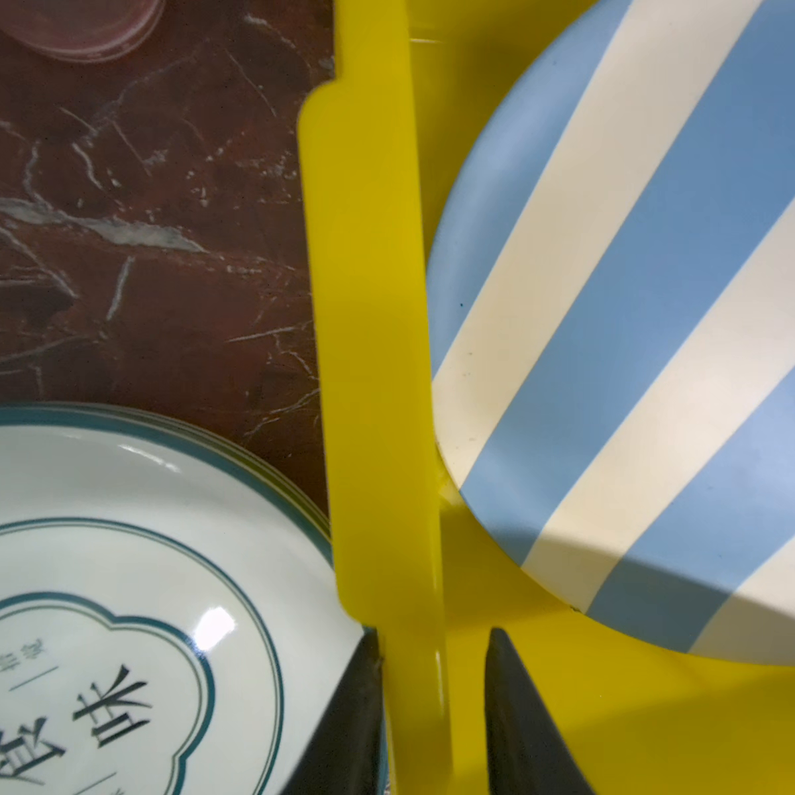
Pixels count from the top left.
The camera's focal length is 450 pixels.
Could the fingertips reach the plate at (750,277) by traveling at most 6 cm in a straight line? No.
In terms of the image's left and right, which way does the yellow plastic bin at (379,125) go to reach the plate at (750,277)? Right.
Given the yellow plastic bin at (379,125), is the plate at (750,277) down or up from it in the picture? Down.
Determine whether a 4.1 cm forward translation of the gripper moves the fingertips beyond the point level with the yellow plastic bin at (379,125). Yes.
